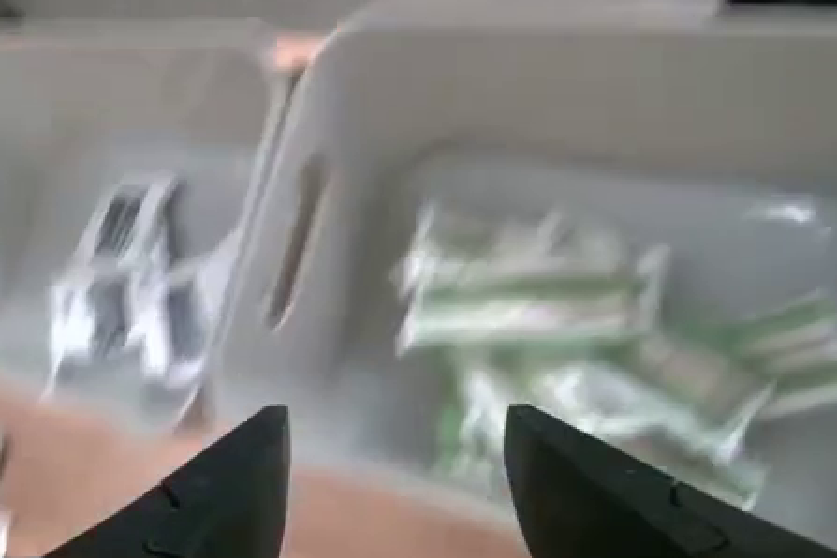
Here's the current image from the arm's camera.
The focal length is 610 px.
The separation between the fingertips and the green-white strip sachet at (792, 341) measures 15cm.
